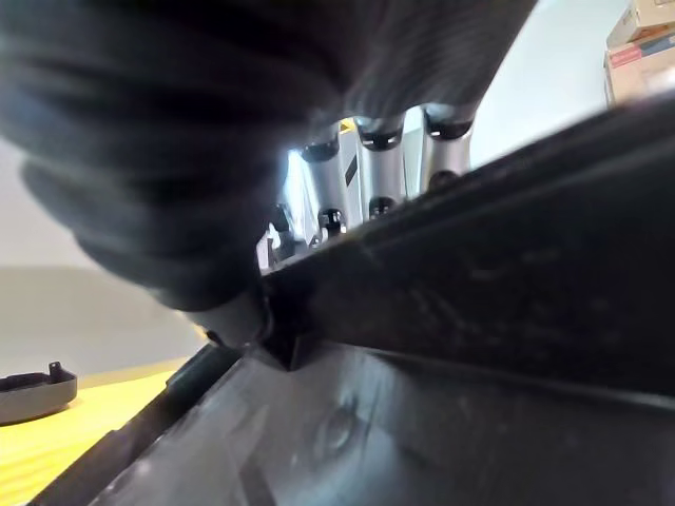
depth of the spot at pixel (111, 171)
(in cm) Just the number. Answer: 5.5
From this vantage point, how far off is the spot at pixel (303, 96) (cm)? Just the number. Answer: 6.0
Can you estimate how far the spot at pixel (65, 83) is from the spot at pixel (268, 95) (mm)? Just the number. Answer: 29
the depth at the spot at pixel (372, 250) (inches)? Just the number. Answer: 2.7
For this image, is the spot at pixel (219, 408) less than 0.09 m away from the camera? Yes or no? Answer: no
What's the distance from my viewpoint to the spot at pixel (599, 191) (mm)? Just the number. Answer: 42
